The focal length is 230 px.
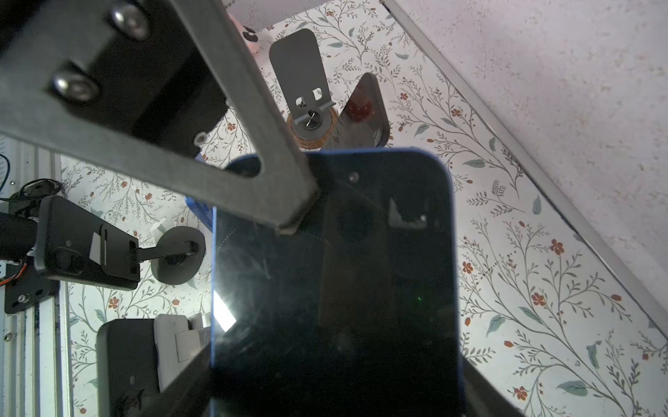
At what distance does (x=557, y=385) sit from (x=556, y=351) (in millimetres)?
35

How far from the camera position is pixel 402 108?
41.3cm

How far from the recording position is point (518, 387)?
0.896 feet

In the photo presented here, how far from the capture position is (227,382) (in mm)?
63

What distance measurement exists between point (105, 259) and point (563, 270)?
0.567 m

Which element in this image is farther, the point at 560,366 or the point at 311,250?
the point at 560,366

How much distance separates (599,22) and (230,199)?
424 mm

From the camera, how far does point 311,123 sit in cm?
40.5

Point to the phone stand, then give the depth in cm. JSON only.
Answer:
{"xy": [298, 72], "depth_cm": 32.0}

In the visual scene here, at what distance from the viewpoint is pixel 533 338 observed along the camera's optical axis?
287mm

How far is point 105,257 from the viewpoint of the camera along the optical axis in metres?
0.264

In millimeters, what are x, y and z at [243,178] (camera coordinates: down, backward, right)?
(-6, -62, -24)

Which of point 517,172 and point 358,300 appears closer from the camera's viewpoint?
point 358,300

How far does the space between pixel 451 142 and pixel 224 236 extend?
404 mm

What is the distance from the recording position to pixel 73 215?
233 mm

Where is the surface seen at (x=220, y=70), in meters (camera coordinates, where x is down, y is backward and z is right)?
(-0.033, -0.062, -0.030)

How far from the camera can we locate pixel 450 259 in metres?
0.062

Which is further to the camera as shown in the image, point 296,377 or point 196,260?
point 196,260
